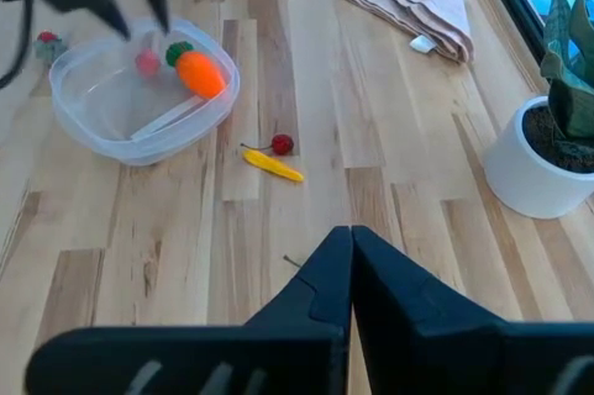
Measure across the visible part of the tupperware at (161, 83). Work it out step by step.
Real size ≈ 18.9 cm
Edge pixels: (64, 128), (228, 53)
Size in the image = √((228 - 64)² + (128 - 53)²) = 180 px
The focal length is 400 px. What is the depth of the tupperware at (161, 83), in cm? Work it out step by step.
Depth = focal length · real size / size in the image = 400 · 18.9 / 180 = 42.0 cm
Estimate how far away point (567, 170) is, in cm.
34.1
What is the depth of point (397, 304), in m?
0.065
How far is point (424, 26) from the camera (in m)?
0.527
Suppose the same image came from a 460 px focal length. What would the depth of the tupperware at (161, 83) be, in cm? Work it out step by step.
Depth = focal length · real size / size in the image = 460 · 18.9 / 180 = 48.3 cm
